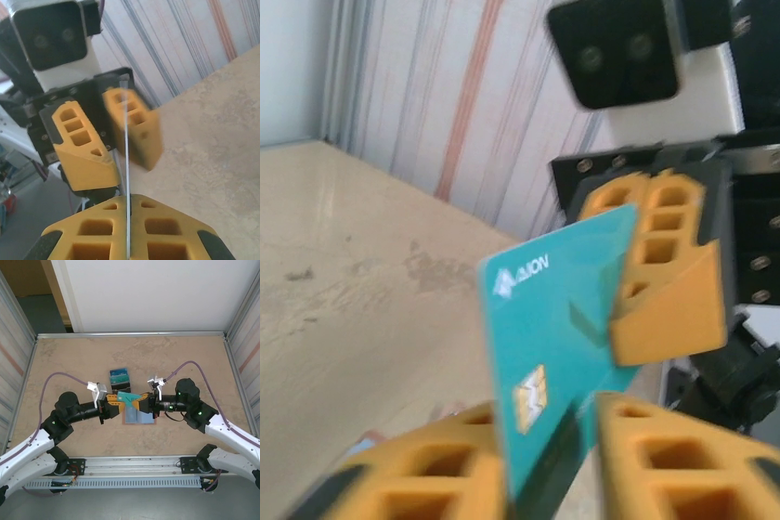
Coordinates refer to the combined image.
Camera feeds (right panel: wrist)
Q: What's the left-right and up-down distance between where the gripper is pointing and the teal credit card at pixel (555, 314)?
A: right: 0.0 cm, then down: 2.4 cm
B: right: 0.0 cm, then up: 2.4 cm
A: B
